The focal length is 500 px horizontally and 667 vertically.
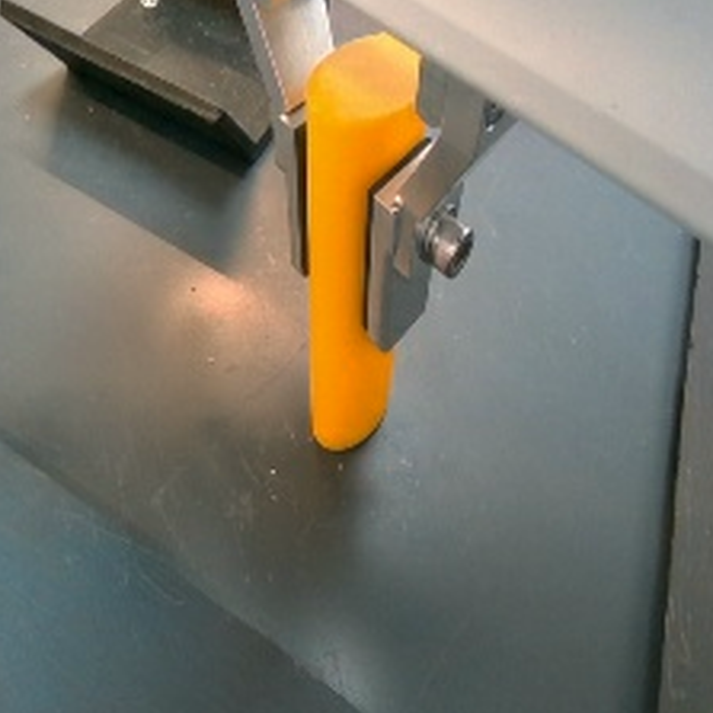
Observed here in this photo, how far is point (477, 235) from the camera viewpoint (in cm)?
24.3

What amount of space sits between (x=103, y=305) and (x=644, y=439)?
22.2cm

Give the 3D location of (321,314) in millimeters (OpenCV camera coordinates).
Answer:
(-11, -9, 153)

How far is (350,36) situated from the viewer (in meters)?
0.309

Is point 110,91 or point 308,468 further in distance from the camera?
point 110,91

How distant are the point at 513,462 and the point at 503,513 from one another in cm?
1.7

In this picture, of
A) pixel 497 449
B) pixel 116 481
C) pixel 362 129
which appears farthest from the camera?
pixel 497 449

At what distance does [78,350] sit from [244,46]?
0.535 feet

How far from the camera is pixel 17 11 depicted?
0.737ft

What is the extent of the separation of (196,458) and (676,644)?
0.163 meters

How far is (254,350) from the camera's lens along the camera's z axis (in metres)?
0.200

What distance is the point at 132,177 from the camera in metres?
0.236

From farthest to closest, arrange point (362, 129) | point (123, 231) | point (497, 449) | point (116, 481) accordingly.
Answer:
point (123, 231) > point (497, 449) > point (116, 481) > point (362, 129)

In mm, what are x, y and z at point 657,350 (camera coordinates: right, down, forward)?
(131, -2, 223)

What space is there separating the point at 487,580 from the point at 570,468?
50 mm

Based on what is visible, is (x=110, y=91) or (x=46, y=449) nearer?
(x=46, y=449)

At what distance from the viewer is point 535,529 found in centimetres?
17.9

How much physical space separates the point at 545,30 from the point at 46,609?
5.40 inches

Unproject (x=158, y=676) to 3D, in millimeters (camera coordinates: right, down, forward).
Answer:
(-48, 58, 117)

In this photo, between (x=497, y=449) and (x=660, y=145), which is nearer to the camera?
(x=660, y=145)

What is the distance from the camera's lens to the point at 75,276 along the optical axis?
0.676 feet

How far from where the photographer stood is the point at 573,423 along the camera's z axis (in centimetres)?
20.1

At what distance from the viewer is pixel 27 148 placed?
23.7cm
